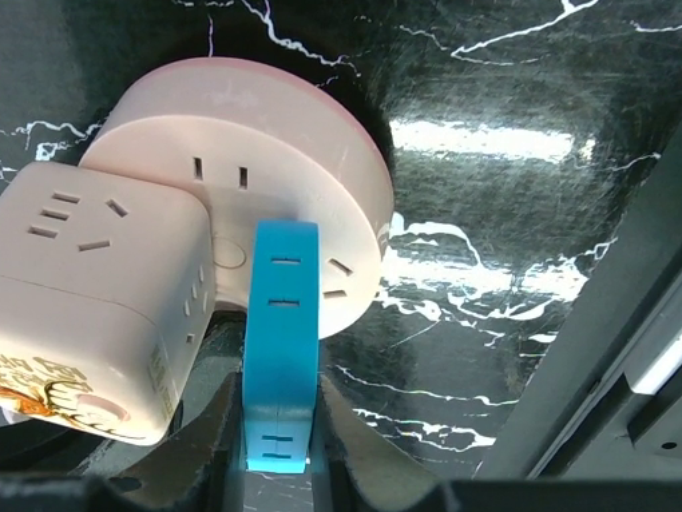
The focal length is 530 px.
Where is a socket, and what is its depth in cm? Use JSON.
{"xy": [233, 133], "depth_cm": 13.2}
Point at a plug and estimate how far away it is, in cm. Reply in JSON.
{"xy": [72, 306], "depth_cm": 12.2}
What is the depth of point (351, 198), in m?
0.14
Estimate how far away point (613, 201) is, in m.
0.17
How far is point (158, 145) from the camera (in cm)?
13.9
